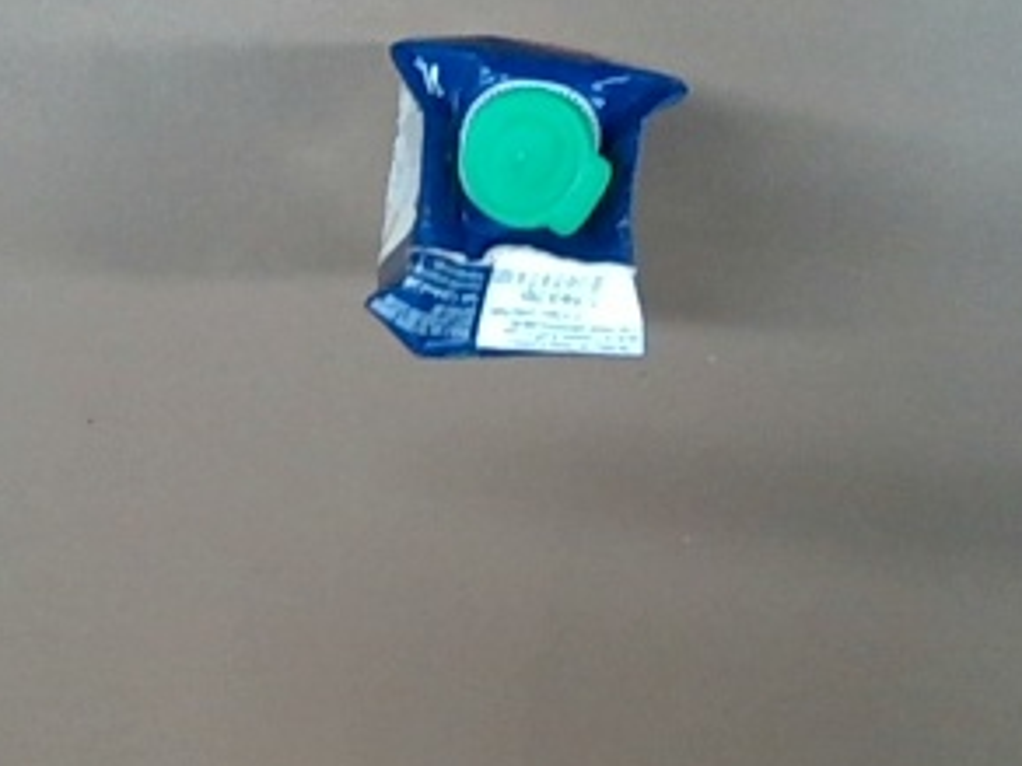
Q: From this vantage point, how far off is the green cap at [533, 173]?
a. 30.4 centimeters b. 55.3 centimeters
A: a.
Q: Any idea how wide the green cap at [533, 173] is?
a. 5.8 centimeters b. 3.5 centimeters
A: b.
